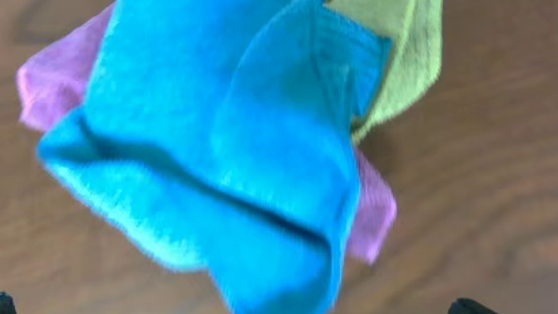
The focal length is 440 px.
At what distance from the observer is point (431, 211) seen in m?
0.287

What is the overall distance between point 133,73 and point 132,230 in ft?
0.282

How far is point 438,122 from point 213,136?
155 mm

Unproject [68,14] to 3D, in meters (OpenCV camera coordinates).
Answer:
(-0.154, -0.105, 0.308)

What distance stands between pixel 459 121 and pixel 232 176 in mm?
163

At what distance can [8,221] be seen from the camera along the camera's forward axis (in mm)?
280

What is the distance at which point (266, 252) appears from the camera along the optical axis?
217 mm

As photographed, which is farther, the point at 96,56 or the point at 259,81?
the point at 96,56

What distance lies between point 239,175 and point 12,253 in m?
0.179

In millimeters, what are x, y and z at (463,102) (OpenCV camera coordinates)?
(118, -35, 300)

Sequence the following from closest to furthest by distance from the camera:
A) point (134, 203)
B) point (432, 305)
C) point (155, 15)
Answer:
point (134, 203) → point (155, 15) → point (432, 305)

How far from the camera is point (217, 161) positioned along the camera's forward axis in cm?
21.9

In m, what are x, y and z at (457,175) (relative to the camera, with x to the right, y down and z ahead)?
(0.111, 0.012, 0.291)

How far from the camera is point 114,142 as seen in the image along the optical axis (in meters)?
0.229

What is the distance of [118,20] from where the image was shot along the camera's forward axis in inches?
9.58

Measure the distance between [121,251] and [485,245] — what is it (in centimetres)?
23.0

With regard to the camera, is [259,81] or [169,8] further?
[169,8]

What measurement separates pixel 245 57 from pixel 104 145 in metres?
0.089

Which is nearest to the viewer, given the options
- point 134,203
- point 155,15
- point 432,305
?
point 134,203

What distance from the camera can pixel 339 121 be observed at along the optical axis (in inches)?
8.83

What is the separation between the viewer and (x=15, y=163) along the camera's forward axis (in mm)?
287

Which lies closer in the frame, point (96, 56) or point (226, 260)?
point (226, 260)

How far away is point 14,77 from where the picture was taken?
0.298 metres
